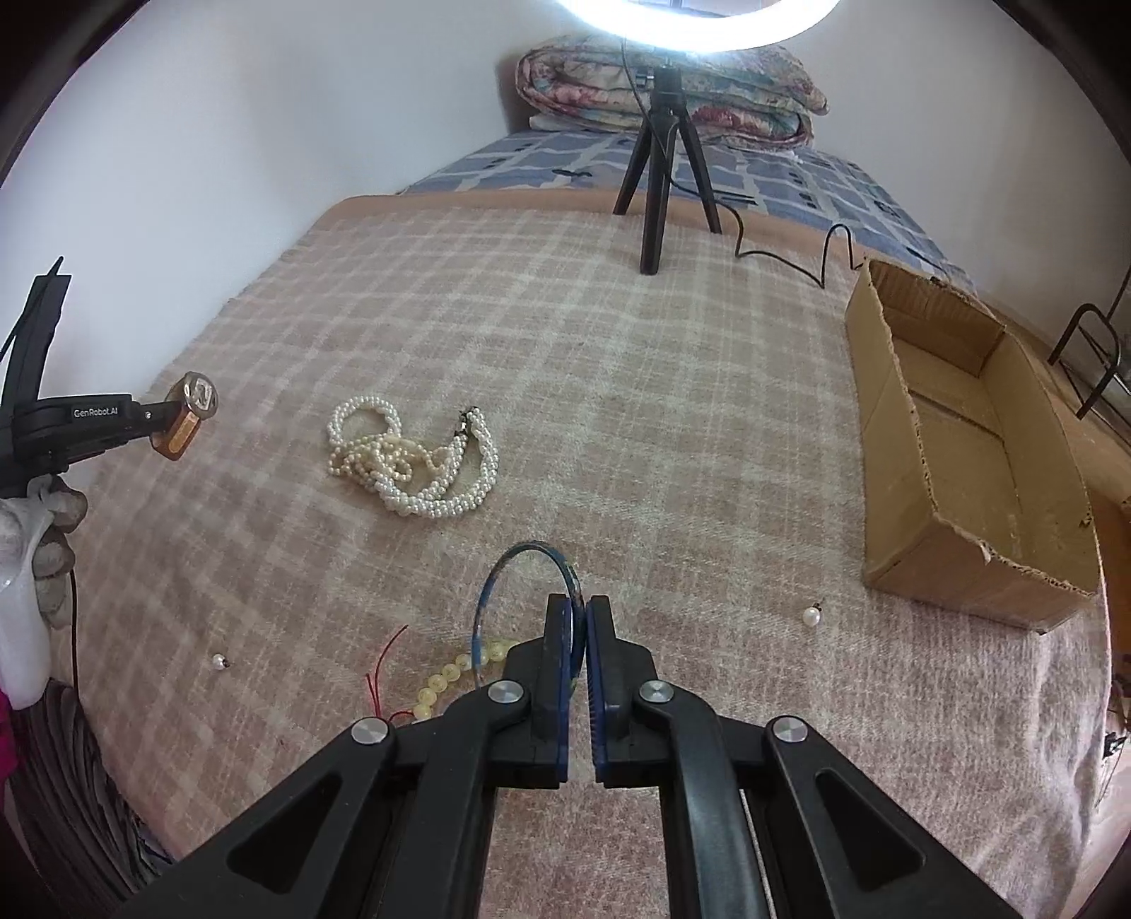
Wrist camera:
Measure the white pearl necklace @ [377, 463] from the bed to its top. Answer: Roughly 1.5 centimetres.
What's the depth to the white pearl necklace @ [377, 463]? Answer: Roughly 21.5 centimetres.
